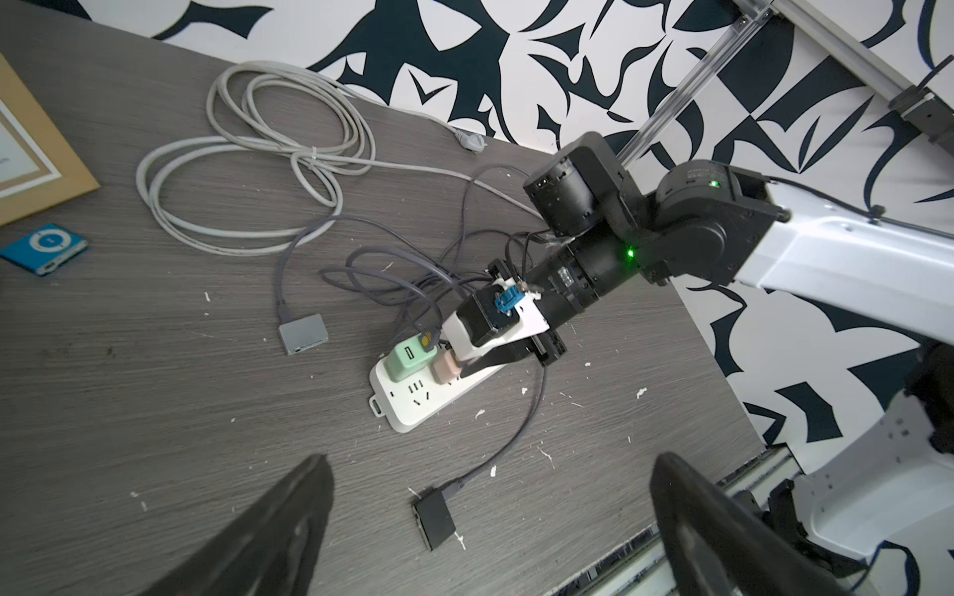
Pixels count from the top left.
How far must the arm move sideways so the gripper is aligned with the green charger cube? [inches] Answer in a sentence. It comes to 2.9 inches to the left.
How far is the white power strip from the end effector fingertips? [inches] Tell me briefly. 10.5 inches away.
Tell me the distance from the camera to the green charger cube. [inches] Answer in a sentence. It's roughly 12.6 inches from the lens.
